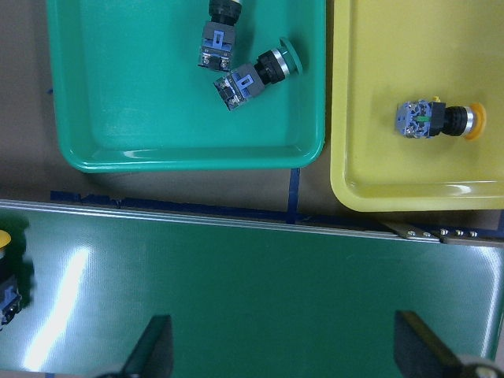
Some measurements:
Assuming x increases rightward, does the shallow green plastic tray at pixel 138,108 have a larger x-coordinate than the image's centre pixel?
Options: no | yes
no
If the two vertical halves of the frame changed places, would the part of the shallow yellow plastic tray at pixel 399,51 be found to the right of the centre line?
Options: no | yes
no
